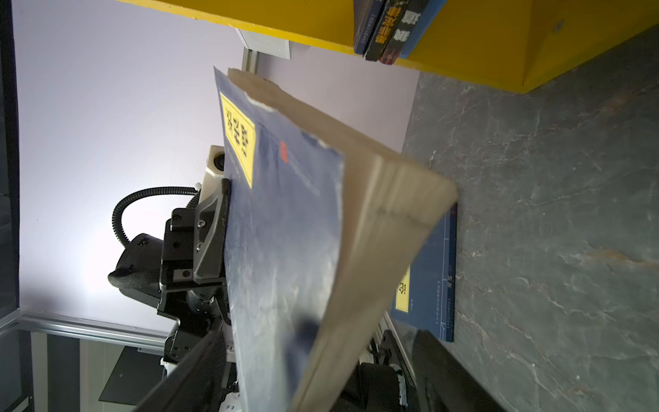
depth from camera for the spot at pixel (x=360, y=345)
Measure in mm. Leave out the unit.
70
How far is the spot at pixel (x=506, y=3) to the spot at pixel (x=360, y=345) in mm? Leave out the unit.
333
What's the camera's distance to the spot at pixel (x=506, y=3) in mm? Leave out the unit.
254
Distance of the spot at pixel (x=513, y=329) from the lens in mm? Leave out the unit.
241
Of the spot at pixel (x=584, y=171) and the spot at pixel (x=52, y=267), which is a longer way from the camera?
spot at pixel (x=52, y=267)
Say the depth of the spot at pixel (x=573, y=270). Measure in mm. Leave out the unit.
199
So how far is the spot at pixel (x=51, y=280) from the spot at pixel (x=513, y=329) in mm? Leave out the unit.
1014
